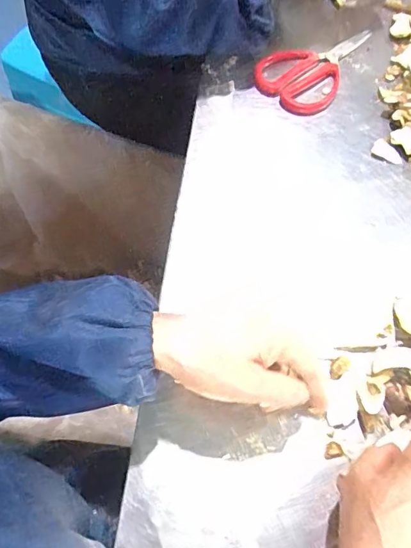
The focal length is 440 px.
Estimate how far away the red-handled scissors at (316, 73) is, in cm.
50.9
